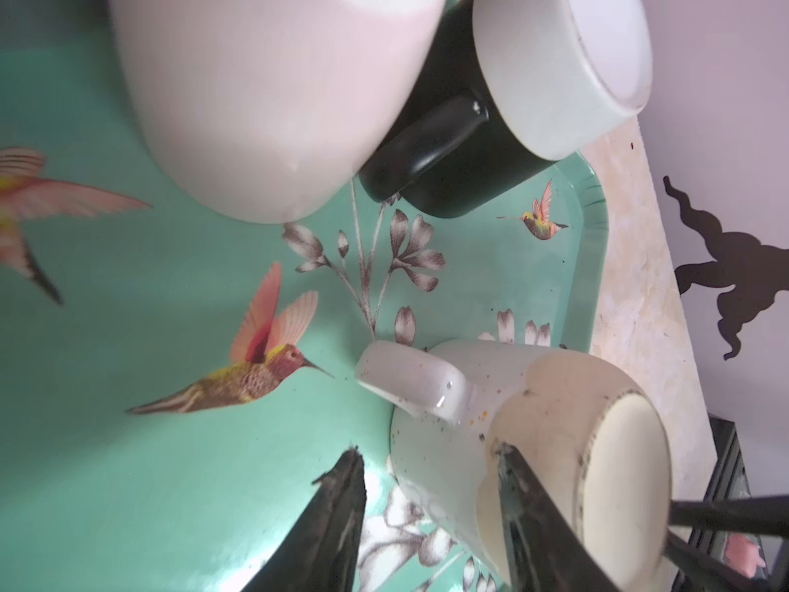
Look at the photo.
Is the mug near (476,395) on the gripper's line, within 0.009 m? Return JSON.

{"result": false}

Give the horizontal offset in the image from the fingertips to the tray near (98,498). Report lengths in m. Return JSON. Count left as positive.

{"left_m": 0.11}

How much approach distance remains between the fingertips and the handle near (413,379) (m)? Return JSON.

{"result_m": 0.03}

Along the approach axis only, how far from the fingertips to the mug near (476,395) (m)? Return JSON.

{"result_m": 0.03}

